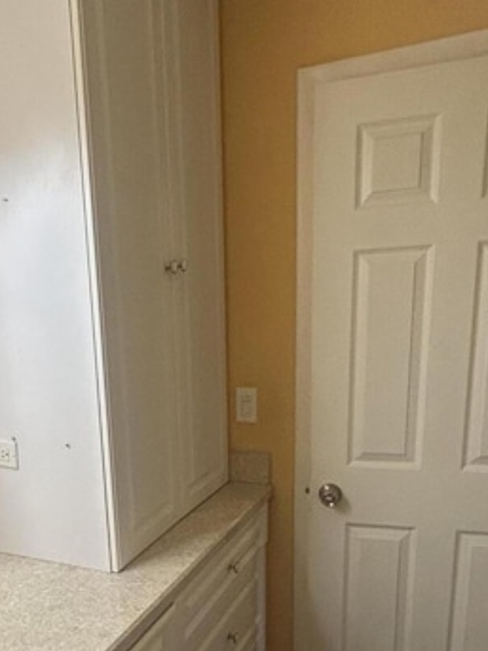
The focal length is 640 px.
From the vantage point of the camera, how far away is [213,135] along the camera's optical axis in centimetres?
201

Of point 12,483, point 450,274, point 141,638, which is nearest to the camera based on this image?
point 141,638

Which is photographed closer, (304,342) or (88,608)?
(88,608)

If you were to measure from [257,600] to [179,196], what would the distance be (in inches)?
49.8

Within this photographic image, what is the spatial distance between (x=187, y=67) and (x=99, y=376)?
90 centimetres

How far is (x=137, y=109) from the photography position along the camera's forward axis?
1.58 meters

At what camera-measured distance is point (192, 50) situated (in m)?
1.88

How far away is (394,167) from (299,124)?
0.29m

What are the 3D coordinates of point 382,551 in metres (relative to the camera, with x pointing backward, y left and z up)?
(-1.97, -0.41, -0.70)

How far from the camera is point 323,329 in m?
1.99

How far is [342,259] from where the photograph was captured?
1.96m

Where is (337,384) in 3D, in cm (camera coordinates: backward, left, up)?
(-199, -26, -19)

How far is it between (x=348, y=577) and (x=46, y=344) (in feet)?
4.03

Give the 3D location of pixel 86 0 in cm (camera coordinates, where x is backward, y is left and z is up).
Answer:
(-138, 33, 61)

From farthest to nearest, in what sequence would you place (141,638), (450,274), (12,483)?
1. (450,274)
2. (12,483)
3. (141,638)

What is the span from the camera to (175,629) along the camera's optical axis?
139 centimetres

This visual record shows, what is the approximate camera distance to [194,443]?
1.84m

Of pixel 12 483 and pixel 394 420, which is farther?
pixel 394 420

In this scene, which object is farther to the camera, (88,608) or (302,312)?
(302,312)

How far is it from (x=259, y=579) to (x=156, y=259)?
3.57 ft

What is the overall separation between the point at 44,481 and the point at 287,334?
0.92 m

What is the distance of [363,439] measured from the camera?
6.47 feet

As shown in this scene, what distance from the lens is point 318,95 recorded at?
199cm
